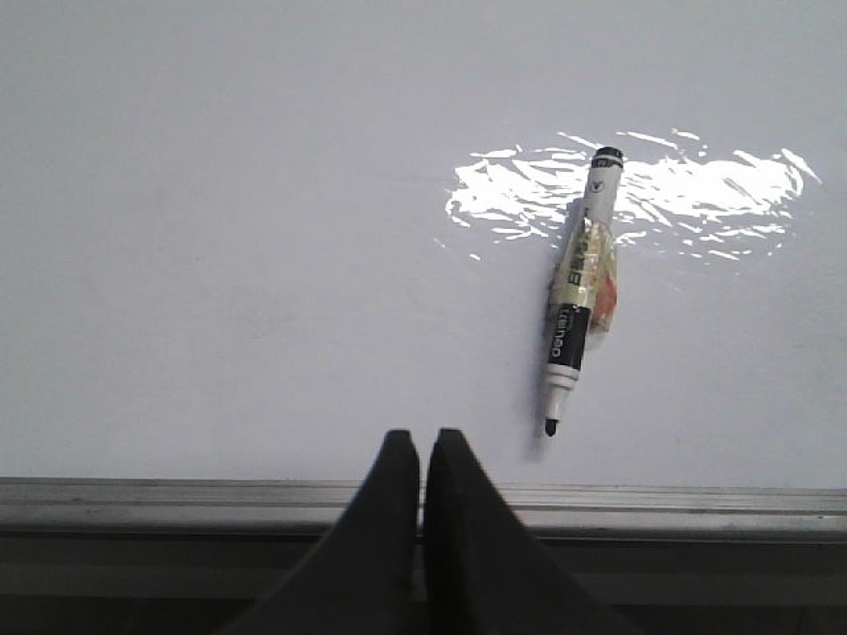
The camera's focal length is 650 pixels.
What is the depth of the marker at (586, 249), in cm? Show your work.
Real span ~ 12.5 cm
Opposite edges: (545, 410), (612, 148)
Span in pixels = sqrt((612 - 545)**2 + (410 - 148)**2) = 270 px
Distance from the camera = focal length * real span / span in pixels = 650 * 12.5 / 270 = 30.1 cm
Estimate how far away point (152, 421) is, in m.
0.286
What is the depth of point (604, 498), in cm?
28.1
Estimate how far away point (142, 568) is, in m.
0.266
